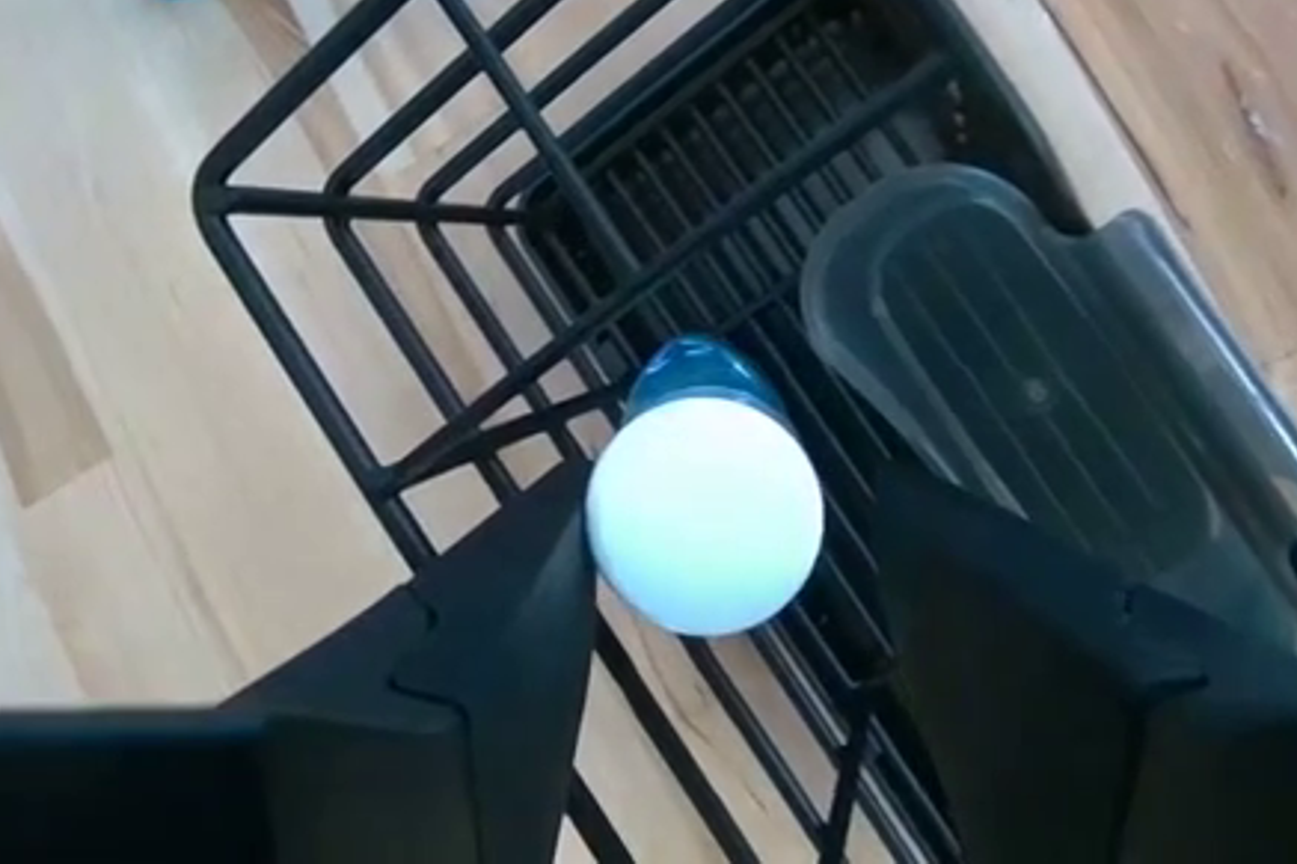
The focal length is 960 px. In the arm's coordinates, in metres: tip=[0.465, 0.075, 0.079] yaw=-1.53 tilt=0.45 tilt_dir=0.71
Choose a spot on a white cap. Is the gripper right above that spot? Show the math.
White cap: pixel (704, 509)
Where the gripper would land: (753, 489)
Gap right in the picture ≈ 0.000 m
Gap up in the picture ≈ 0.002 m
Picture right, in the arm's axes = (cos(yaw), sin(yaw)) = (cos(-1.53), sin(-1.53)) = (0.041, -0.999)
Picture up, in the arm's axes = (-sin(yaw), cos(yaw)) = (0.999, 0.041)
Move = gap right * picture right + gap up * picture up = 0.000 * (0.041, -0.999) + 0.002 * (0.999, 0.041) = (0.002, 0.000) m
Target = tip + move = (0.465, 0.075) + (0.002, 0.000) = (0.467, 0.075) m
Distance to move = sqrt(0.002^2 + 0.000^2) = 0.002 m
Lined up (within 0.02 m)? 0.002 < 0.02, so yes
